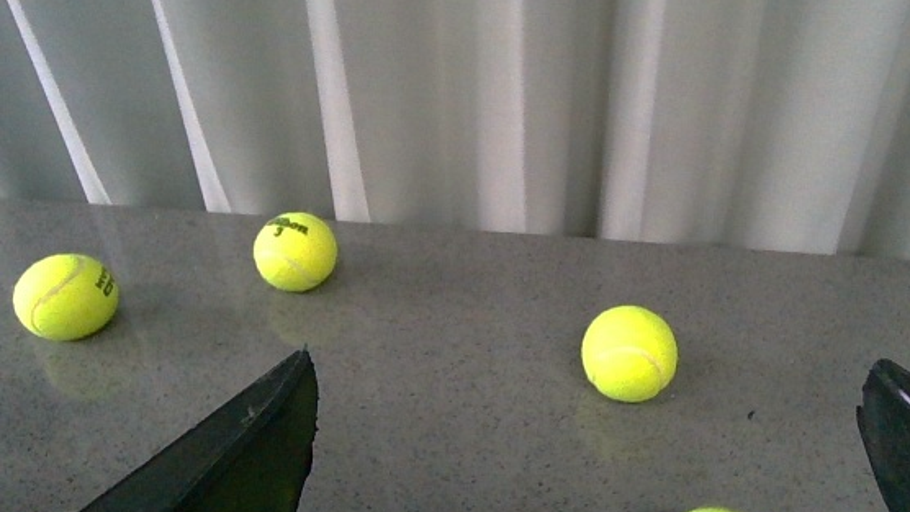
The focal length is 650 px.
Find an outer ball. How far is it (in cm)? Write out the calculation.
Pixel: (66, 295)
Opposite edges: (65, 254), (65, 341)
Apparent span = 341 − 254 = 87 px
Physical span ≈ 6.7 cm
Distance from the camera = focal length × physical span / apparent span = 650 × 6.7 / 87 = 50.1 cm
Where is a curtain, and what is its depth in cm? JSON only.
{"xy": [655, 23], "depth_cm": 55.1}
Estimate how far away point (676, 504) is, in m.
0.40
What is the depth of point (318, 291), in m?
0.58
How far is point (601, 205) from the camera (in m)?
0.67
